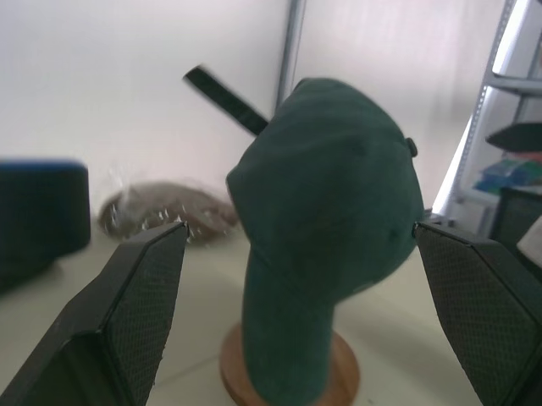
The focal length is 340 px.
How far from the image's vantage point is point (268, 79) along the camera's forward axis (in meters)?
0.786

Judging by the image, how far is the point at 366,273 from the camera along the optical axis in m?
0.180

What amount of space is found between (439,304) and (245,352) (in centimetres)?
19.0

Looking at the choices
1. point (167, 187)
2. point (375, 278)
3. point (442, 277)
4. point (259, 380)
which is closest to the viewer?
point (442, 277)

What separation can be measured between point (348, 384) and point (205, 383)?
137 mm

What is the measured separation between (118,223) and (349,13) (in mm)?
718

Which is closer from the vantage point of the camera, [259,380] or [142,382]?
[142,382]

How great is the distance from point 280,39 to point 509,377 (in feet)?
2.688

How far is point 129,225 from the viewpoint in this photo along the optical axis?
538 millimetres

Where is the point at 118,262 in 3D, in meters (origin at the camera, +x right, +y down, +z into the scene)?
(-0.033, 0.013, 0.072)

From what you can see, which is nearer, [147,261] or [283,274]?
[147,261]

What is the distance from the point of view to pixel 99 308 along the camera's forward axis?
6.1cm

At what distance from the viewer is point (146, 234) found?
86mm

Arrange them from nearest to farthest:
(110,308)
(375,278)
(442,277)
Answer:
(110,308), (442,277), (375,278)

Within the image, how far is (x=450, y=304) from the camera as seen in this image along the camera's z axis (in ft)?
0.273

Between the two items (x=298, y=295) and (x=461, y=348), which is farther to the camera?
(x=298, y=295)

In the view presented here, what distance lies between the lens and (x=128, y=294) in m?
0.065

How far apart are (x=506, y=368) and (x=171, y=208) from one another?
1.733 ft

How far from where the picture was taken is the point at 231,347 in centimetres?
34.7

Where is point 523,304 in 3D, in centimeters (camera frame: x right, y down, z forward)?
(4.7, 1.9, 6.2)

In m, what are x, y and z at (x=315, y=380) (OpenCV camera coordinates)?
(0.032, 0.128, 0.243)

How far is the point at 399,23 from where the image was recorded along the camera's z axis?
0.893 meters
